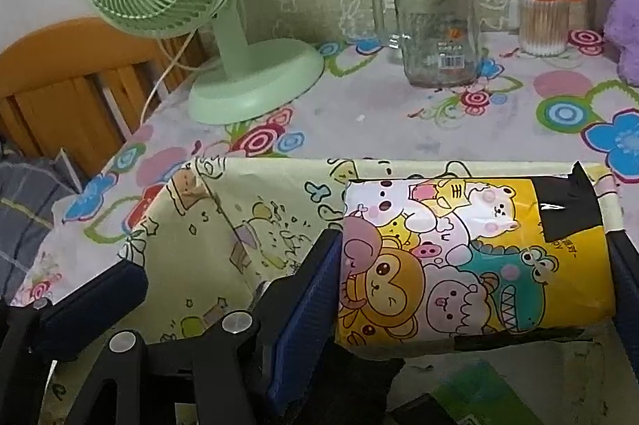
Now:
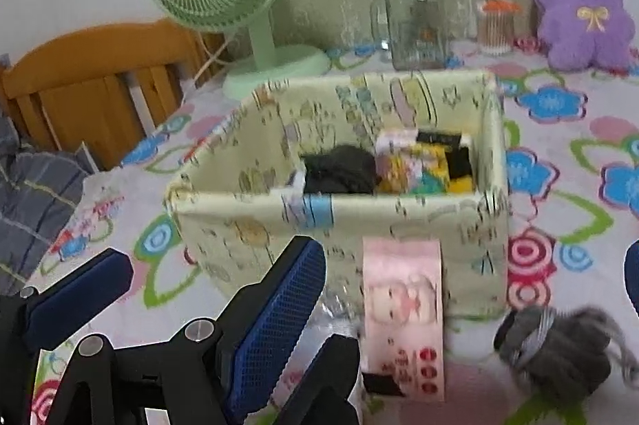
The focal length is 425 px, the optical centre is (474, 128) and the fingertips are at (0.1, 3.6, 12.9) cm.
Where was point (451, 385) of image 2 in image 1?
out of view
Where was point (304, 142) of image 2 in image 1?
[266, 252]
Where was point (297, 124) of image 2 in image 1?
[252, 227]
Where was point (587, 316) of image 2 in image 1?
out of view
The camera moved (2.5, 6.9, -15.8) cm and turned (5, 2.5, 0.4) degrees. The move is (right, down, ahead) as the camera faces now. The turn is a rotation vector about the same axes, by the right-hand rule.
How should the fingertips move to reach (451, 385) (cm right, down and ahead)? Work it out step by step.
Same point in image 1: out of view, so can't triangulate
Estimated depth: about 20.2 cm
Right of the camera: about -1.3 cm
Down from the camera: about 14.1 cm
Offset = (right, down, depth) - fingertips = (-1.3, 14.1, 20.2) - (0.1, 3.6, 12.9) = (-1.4, 10.5, 7.3) cm
Is that point where the fingertips would close? no
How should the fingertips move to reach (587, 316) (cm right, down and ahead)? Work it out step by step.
Same point in image 1: out of view, so can't triangulate
Estimated depth: about 20.6 cm
Right of the camera: about 6.0 cm
Down from the camera: about 10.1 cm
Offset = (right, down, depth) - fingertips = (6.0, 10.1, 20.6) - (0.1, 3.6, 12.9) = (5.9, 6.5, 7.7) cm
Is that point where the fingertips would close? no
